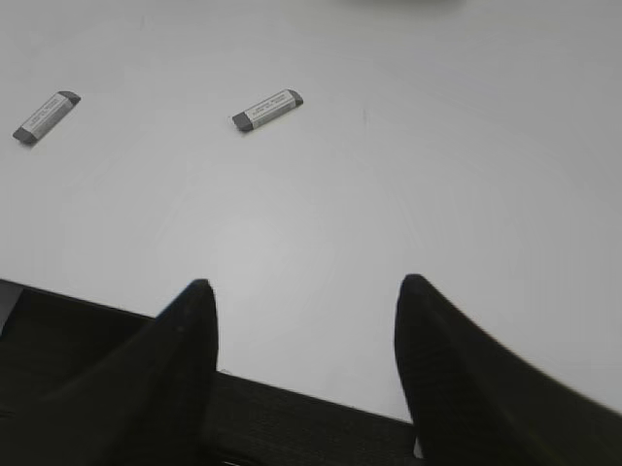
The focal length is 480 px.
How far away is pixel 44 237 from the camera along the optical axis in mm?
373

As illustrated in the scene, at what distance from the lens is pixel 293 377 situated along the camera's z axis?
318 mm

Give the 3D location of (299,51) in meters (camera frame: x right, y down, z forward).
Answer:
(-0.013, -0.154, 0.450)

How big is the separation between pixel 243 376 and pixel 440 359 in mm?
254

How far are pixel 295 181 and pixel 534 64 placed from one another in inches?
9.49

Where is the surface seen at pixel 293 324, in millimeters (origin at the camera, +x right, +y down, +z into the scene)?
(-14, 77, 333)

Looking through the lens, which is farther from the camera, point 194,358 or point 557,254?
point 557,254

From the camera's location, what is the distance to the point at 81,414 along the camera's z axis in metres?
0.067

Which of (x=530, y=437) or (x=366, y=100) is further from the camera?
(x=366, y=100)

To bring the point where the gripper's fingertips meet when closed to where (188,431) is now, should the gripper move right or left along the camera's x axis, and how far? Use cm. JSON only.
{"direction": "left", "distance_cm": 2.4}

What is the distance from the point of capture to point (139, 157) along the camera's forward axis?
0.403 meters

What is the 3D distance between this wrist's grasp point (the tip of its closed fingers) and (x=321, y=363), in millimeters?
213

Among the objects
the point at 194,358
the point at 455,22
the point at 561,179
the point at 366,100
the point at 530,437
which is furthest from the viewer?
the point at 455,22

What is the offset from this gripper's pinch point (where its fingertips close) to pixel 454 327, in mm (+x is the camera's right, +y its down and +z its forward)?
(28, -4, -30)

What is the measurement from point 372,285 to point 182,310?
256 mm

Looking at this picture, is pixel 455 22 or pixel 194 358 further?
pixel 455 22

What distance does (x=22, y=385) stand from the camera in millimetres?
1030

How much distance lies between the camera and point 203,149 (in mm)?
404

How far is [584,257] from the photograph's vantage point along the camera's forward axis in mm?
347

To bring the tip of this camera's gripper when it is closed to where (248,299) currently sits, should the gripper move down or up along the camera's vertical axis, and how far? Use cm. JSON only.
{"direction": "down", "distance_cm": 3.5}

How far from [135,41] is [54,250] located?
0.221m

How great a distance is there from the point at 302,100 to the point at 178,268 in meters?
0.181

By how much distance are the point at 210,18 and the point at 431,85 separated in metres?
0.227

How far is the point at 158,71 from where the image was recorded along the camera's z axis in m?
0.447

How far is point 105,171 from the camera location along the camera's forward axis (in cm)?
39.8

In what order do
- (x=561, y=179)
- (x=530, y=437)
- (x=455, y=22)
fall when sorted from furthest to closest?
(x=455, y=22) > (x=561, y=179) > (x=530, y=437)

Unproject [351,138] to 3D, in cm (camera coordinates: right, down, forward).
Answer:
(3.2, -6.5, 40.3)
